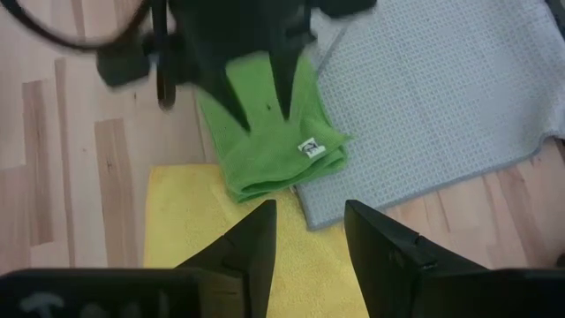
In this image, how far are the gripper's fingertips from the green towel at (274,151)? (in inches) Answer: Approximately 8.4in.
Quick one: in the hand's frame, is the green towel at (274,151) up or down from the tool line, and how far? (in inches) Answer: Down 1.9in.
